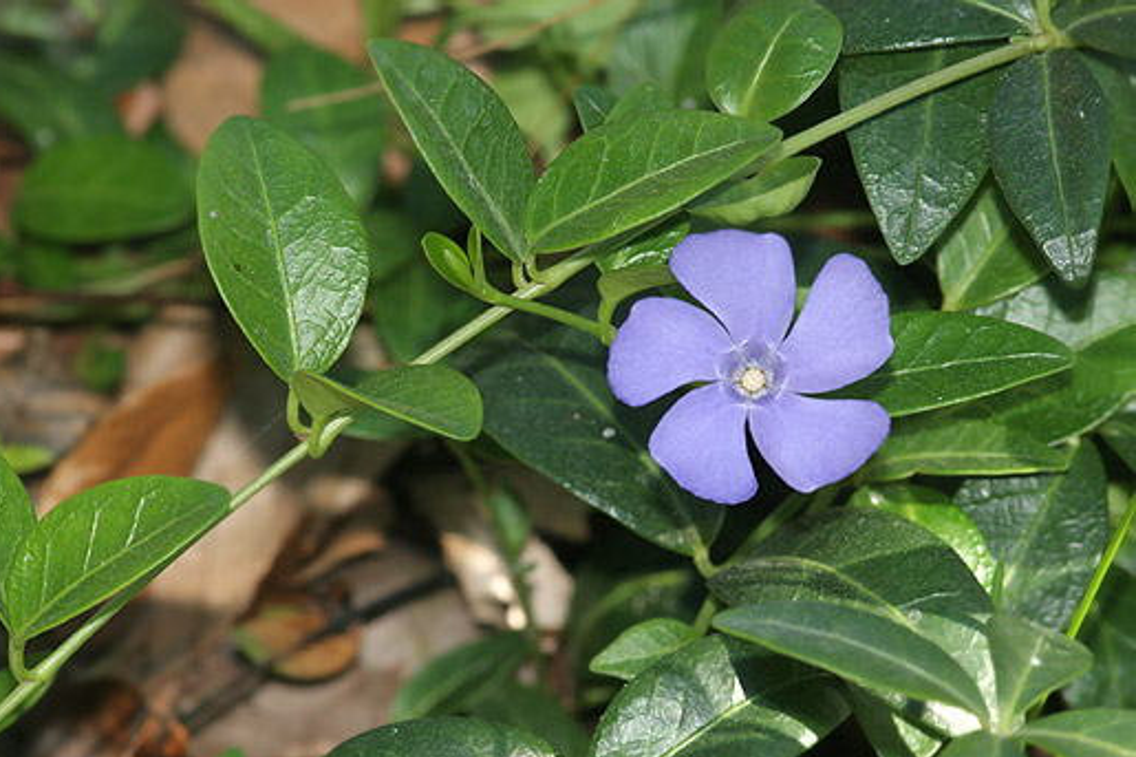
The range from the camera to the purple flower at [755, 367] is 20.2 cm.
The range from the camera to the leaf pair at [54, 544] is 19.8 cm.
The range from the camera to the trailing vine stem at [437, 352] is 20.4 cm.
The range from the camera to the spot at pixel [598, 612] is 25.3 cm.
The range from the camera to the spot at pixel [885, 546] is 20.0 cm.
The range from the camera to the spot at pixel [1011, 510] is 21.6 cm.
